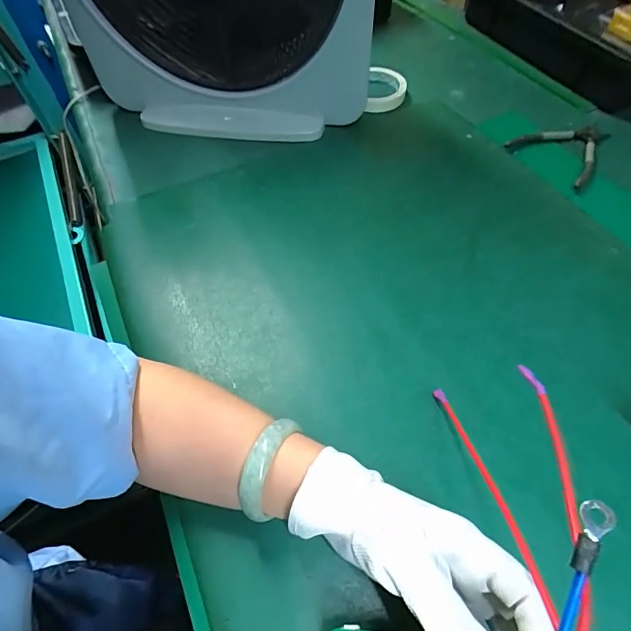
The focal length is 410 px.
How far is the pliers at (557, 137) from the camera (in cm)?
53.1
